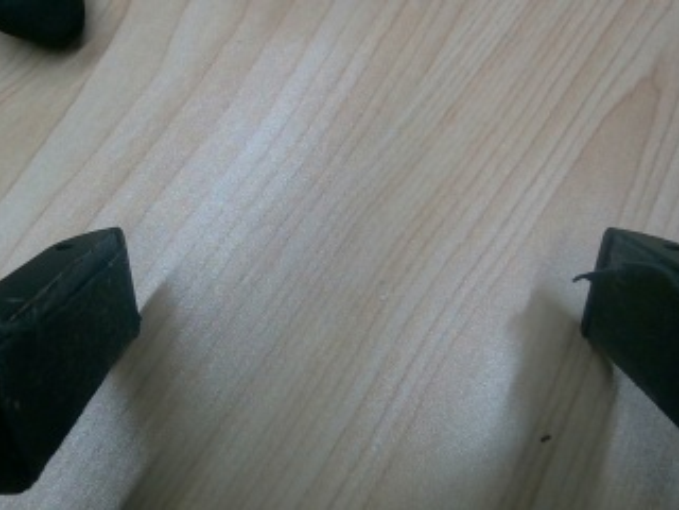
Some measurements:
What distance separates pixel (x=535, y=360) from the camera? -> 9.4 cm.
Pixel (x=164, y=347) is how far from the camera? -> 9.2 cm.
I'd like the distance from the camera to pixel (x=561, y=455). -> 8.7 cm.
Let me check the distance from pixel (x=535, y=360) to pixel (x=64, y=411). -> 8.5 cm.
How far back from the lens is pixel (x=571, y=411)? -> 9.0 cm.
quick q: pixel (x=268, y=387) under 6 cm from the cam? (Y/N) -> N.
